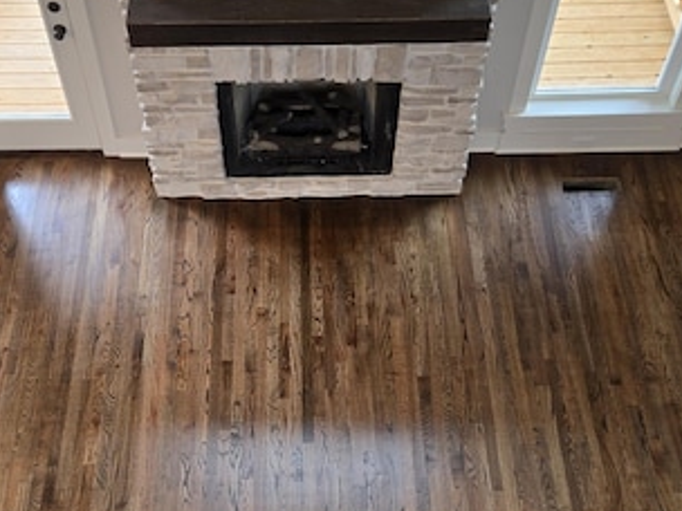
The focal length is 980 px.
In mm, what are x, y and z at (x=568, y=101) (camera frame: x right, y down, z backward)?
(1181, -794, -5280)

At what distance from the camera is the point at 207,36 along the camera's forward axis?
14.2 feet

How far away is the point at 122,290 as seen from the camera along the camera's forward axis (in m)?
4.86

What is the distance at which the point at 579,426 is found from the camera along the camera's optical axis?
444cm

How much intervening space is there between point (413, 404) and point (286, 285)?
0.90 metres

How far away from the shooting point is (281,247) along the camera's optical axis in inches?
199

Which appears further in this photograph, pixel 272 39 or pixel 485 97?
pixel 485 97

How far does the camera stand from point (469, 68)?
15.2ft

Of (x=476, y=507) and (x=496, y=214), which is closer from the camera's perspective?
(x=476, y=507)

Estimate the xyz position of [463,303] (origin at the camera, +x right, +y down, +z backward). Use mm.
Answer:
(594, 240, -4846)

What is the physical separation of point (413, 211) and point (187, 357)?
144cm

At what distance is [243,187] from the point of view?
5.15 metres

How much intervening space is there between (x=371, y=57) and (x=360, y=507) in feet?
6.58

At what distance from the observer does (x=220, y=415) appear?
442cm

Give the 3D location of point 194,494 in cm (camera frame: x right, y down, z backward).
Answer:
(-64, 104, -417)

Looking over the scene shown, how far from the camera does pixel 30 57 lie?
16.6 ft

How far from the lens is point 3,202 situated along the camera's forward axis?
5184 mm

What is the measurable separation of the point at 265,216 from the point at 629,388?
200cm

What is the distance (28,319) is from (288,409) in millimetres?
1374

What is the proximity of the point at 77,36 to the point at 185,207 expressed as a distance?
1.01 metres
